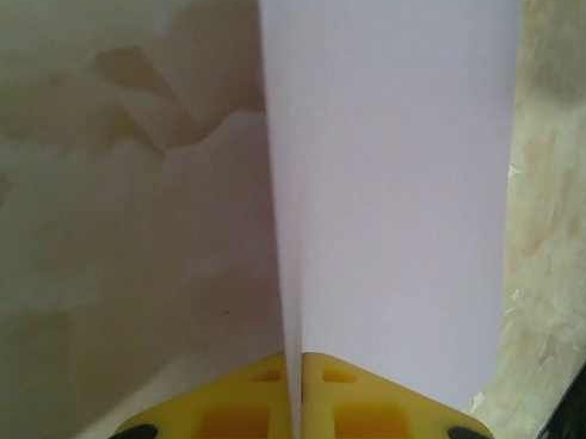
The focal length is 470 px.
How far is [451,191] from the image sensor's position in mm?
174

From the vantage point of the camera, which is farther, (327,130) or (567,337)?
(567,337)

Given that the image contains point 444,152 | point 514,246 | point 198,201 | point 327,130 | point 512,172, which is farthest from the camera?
point 514,246

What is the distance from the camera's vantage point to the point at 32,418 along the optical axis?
0.084 meters

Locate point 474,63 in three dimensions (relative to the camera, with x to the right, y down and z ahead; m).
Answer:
(0.065, -0.056, 0.166)

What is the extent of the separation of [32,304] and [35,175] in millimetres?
22

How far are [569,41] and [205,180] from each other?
0.213 metres

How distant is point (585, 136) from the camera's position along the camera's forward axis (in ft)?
0.888

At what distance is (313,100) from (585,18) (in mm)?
198

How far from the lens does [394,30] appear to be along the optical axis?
132 millimetres

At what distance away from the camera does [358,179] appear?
0.442ft

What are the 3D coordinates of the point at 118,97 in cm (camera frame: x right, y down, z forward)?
(-3.1, -2.2, 8.2)

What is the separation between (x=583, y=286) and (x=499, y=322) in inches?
5.82

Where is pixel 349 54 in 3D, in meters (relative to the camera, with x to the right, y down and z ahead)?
(0.015, -0.043, 0.121)

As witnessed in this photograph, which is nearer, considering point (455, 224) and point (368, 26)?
point (368, 26)

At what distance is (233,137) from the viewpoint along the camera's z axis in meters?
0.101

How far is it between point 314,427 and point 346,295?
3.09 inches

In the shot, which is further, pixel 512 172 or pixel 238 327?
pixel 512 172

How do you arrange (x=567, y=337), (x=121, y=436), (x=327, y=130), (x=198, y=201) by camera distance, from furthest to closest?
1. (x=567, y=337)
2. (x=327, y=130)
3. (x=198, y=201)
4. (x=121, y=436)

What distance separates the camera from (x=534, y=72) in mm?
202

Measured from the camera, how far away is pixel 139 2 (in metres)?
0.081

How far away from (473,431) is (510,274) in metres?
0.187

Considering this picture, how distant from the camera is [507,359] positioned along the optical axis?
25.6 centimetres
